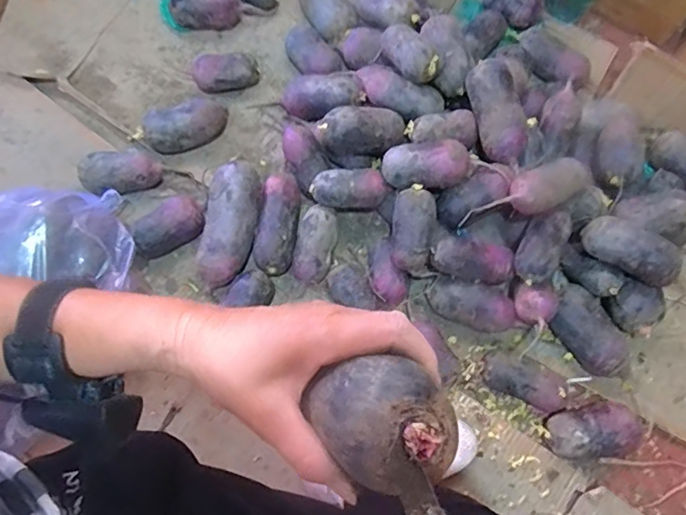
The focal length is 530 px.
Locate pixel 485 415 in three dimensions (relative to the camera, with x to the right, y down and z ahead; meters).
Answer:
(0.208, 0.231, 0.781)

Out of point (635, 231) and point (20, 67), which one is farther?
point (20, 67)

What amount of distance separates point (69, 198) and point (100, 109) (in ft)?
0.85

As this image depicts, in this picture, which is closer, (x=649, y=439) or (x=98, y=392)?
(x=98, y=392)

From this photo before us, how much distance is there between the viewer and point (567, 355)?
32.33 inches

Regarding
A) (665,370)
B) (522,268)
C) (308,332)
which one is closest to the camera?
(308,332)

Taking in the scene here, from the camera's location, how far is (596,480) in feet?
2.52

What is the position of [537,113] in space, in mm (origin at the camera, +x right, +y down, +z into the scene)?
(304, -225, 839)

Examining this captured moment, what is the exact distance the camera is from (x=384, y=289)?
78.6cm

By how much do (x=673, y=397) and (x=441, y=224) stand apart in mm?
437

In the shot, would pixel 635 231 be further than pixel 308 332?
Yes

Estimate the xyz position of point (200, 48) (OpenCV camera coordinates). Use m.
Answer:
(-0.250, -0.365, 0.923)

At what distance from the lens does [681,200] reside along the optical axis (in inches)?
29.96

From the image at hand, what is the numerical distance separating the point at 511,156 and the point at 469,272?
175mm

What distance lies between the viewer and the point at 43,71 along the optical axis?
33.70 inches

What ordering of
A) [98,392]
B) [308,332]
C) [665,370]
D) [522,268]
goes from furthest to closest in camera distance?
[665,370]
[522,268]
[98,392]
[308,332]

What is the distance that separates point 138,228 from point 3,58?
39.1 centimetres

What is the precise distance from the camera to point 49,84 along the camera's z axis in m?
0.87

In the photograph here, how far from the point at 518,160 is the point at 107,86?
679 millimetres

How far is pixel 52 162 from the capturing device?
2.787 feet

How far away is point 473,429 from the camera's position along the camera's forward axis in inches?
30.20

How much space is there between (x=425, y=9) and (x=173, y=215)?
1.704 ft

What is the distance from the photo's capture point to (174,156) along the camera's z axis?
33.85 inches
